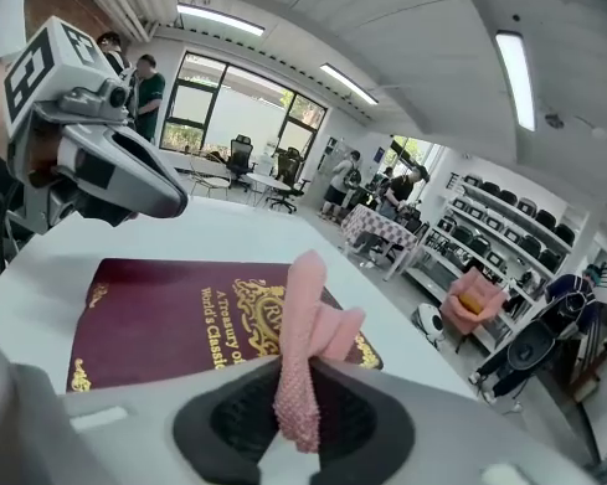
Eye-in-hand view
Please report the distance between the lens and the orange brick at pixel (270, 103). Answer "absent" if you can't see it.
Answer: absent
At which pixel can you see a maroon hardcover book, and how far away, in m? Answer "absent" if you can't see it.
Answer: (169, 319), 0.11m
